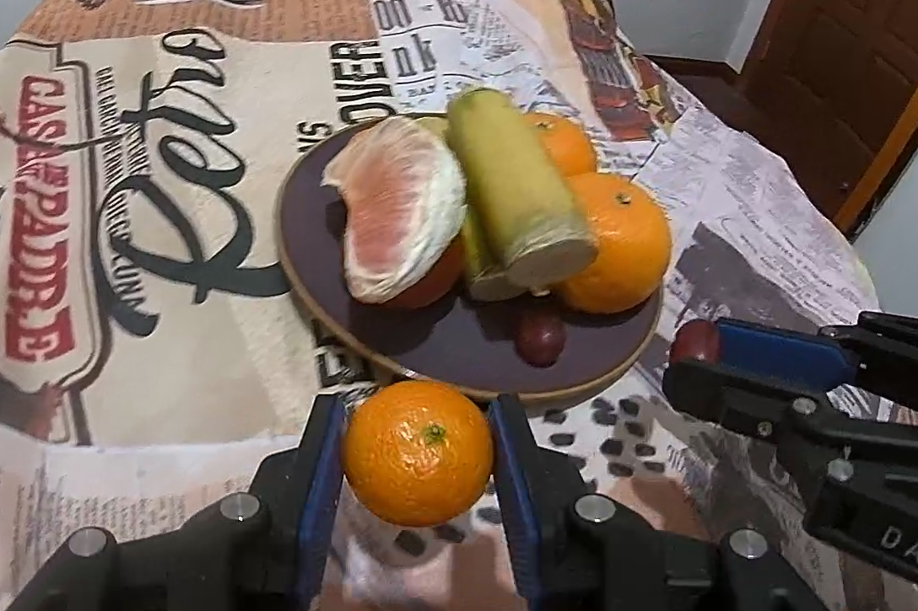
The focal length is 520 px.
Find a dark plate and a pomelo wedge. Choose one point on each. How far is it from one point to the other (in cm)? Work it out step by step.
Dark plate: pixel (386, 338), depth: about 20.3 cm
Pomelo wedge: pixel (399, 207), depth: about 17.4 cm
Offset in the image plane: about 4.8 cm
Depth offset = 20.3 - 17.4 = 2.9 cm
Straight-line distance = sqrt(offset in the image plane^2 + depth offset^2) = sqrt(4.8^2 + 2.9^2) = 5.6 cm
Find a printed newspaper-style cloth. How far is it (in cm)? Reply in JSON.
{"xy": [108, 207], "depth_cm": 24.2}
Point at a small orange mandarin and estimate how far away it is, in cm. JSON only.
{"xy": [418, 462], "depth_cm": 9.9}
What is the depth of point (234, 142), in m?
0.30
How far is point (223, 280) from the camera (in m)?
0.22
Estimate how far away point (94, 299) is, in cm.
20.8
